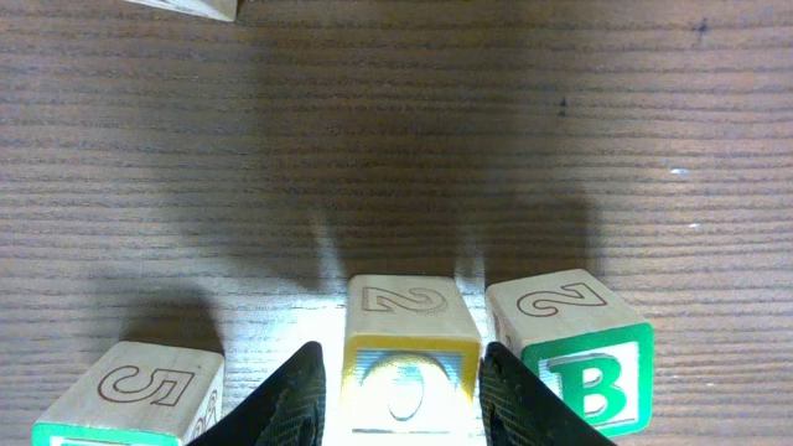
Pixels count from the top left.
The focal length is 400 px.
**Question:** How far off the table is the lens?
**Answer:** The camera is at 4.0 inches.

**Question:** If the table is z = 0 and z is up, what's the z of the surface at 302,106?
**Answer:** It's 0.0 inches up.

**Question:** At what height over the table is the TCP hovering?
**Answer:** I'd estimate 0.8 inches.

